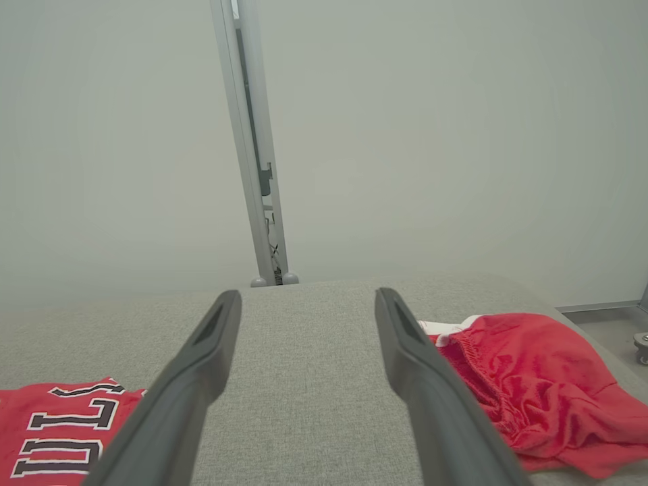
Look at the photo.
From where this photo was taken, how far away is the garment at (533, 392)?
Around 23.2 cm.
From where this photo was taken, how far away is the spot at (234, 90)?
Around 64.9 cm.
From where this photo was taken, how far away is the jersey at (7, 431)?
Around 20.8 cm.
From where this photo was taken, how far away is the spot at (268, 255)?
Around 77.1 cm.
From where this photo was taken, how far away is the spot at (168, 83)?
Around 63.0 cm.
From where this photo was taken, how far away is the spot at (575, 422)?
Around 21.4 cm.
